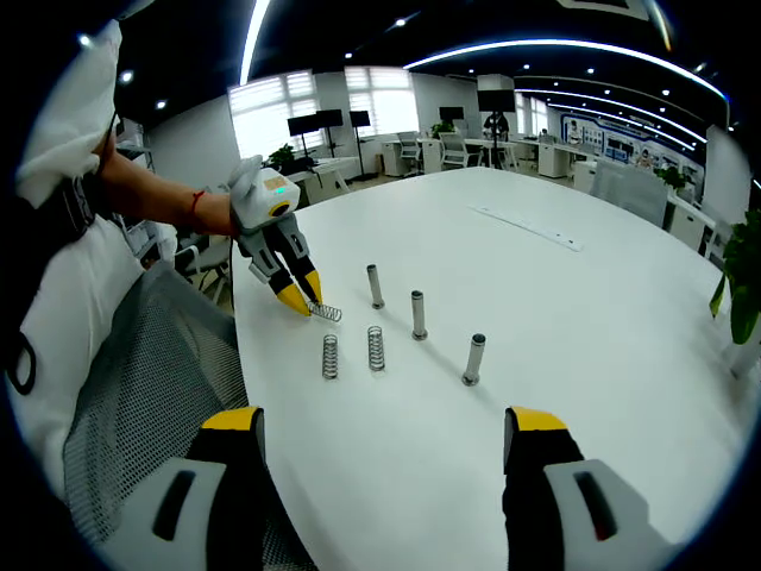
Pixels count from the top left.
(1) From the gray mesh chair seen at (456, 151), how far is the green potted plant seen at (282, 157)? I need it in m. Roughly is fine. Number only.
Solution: 2.44
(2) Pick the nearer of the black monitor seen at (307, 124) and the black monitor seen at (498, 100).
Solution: black monitor seen at (498, 100)
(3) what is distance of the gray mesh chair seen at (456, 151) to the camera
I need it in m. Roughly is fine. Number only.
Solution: 3.20
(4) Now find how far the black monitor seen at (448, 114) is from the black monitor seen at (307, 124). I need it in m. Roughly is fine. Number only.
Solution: 3.24
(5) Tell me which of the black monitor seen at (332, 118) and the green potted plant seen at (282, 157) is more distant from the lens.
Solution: black monitor
